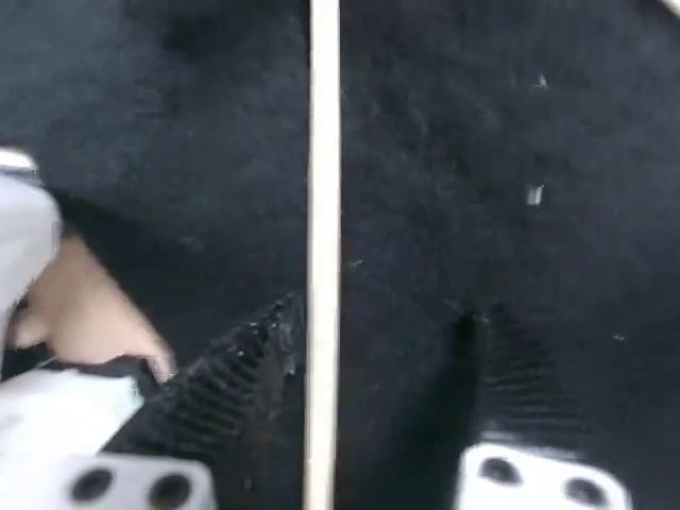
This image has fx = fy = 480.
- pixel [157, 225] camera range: 12.2 centimetres
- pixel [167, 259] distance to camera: 12.4 centimetres
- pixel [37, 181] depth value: 12.0 centimetres
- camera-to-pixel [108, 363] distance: 13.5 centimetres
